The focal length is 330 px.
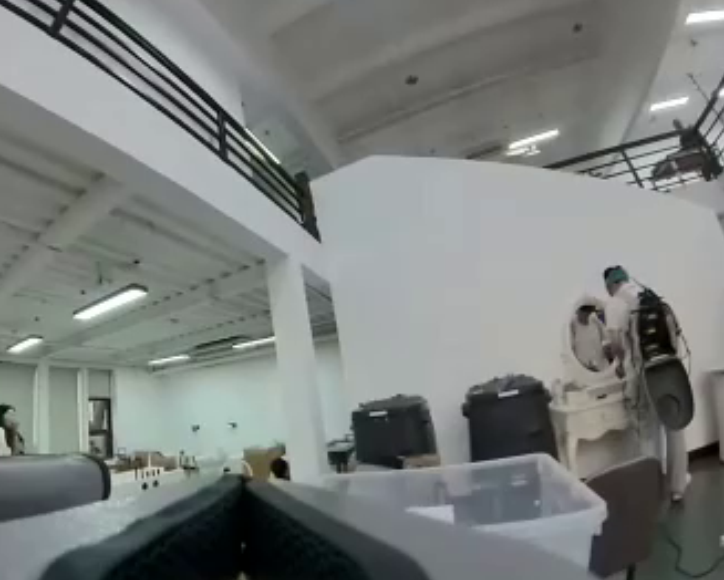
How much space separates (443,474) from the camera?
808mm

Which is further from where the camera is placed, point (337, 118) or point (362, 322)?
point (337, 118)

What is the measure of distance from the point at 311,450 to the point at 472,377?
1.54 metres

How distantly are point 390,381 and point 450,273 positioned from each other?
113.5cm

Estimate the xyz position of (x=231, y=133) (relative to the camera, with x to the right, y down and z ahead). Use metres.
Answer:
(-1.076, -1.420, 2.673)

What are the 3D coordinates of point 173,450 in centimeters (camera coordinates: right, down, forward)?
(-354.2, 325.4, 541.9)

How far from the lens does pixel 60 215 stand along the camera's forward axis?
161.3 centimetres

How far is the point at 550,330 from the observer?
2.93 metres

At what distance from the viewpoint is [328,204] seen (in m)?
3.77

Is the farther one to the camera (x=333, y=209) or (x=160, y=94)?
(x=333, y=209)

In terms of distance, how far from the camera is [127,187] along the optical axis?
4.774 feet

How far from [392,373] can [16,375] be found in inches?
223.79

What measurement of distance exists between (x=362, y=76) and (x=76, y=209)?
5388mm

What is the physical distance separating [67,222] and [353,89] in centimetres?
550.2

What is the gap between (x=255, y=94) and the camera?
3882 millimetres

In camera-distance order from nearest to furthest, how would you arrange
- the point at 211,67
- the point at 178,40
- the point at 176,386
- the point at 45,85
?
the point at 45,85, the point at 178,40, the point at 211,67, the point at 176,386

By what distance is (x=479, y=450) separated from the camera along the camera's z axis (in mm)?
2218

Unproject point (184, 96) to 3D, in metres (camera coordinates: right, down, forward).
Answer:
(-1.250, -1.546, 2.132)

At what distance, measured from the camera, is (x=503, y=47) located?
17.598ft

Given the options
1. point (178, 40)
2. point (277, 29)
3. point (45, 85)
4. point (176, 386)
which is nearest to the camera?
point (45, 85)

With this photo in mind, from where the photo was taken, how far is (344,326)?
338.6 cm

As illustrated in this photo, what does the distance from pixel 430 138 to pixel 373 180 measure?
4.30 m

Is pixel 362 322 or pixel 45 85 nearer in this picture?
pixel 45 85
